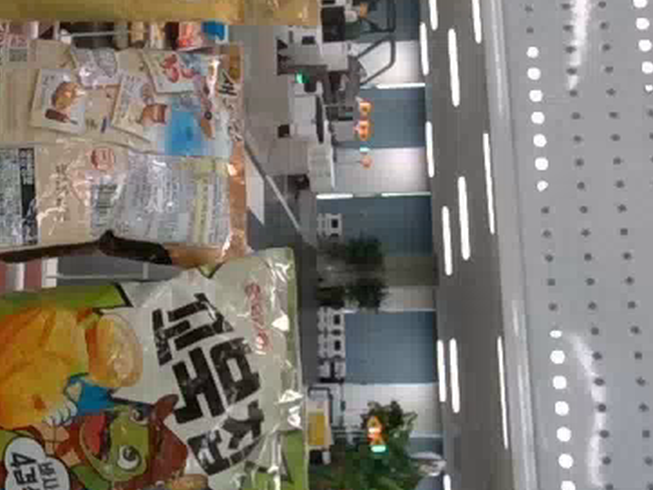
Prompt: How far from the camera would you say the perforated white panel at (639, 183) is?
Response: 48.5 cm

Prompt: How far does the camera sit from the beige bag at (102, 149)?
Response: 42.4 cm

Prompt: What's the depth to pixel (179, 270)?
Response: 48.7 cm

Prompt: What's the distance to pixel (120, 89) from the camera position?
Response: 43.6 cm

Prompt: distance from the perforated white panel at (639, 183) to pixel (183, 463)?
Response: 34.4 cm

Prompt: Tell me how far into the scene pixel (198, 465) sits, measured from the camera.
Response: 44.0 cm

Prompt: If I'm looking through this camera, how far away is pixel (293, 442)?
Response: 46.9 cm

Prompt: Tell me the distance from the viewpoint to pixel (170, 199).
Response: 45.3 cm

